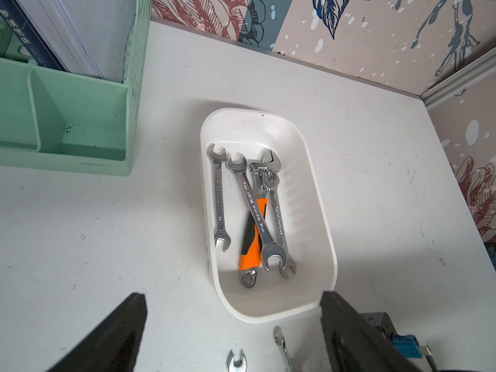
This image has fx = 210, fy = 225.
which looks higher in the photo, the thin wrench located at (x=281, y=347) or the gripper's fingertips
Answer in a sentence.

In the photo, the gripper's fingertips appear higher than the thin wrench located at (x=281, y=347).

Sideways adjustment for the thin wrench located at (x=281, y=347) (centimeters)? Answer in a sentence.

The TCP must translate sideways to align with the thin wrench located at (x=281, y=347), by 6.2 centimeters right.

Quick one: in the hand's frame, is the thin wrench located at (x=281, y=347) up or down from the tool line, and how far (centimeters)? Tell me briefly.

Move the gripper 22.2 centimeters down.

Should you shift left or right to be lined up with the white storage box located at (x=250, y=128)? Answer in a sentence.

From the hand's current position, the white storage box located at (x=250, y=128) is to the right.

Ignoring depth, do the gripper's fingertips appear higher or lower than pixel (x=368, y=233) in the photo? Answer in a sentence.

The gripper's fingertips are lower in the photo.

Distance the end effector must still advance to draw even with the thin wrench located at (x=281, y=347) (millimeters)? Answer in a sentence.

Along where the gripper points, the separation between its tips and the thin wrench located at (x=281, y=347) is 92 millimeters.

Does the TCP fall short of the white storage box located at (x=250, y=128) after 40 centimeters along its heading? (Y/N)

N

